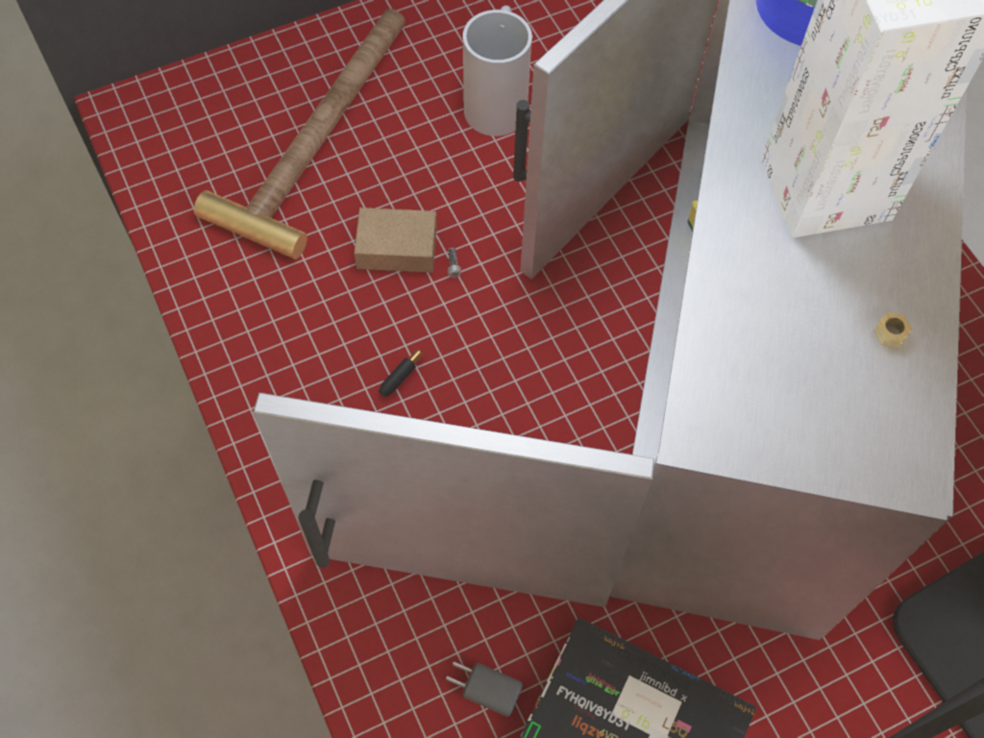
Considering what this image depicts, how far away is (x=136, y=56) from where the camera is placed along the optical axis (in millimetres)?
1212

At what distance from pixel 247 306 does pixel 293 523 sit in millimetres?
223

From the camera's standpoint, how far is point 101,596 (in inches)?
68.60

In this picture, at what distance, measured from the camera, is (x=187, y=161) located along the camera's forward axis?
1184 mm

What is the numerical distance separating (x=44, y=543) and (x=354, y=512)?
3.542 feet

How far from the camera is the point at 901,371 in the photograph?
0.756m

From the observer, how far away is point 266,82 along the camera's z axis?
1.231 m

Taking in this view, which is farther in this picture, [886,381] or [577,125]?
[577,125]

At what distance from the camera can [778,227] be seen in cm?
80.5

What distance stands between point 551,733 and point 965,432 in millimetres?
466

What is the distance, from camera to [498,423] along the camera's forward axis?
1.058 meters

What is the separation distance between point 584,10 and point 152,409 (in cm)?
99.1

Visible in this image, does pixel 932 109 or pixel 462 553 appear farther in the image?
pixel 462 553

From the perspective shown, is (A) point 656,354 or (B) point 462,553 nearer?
(B) point 462,553

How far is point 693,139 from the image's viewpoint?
119.6 cm

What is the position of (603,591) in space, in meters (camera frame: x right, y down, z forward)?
(0.090, 0.178, 0.942)

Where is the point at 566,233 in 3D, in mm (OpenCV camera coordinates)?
(71, -130, 1122)
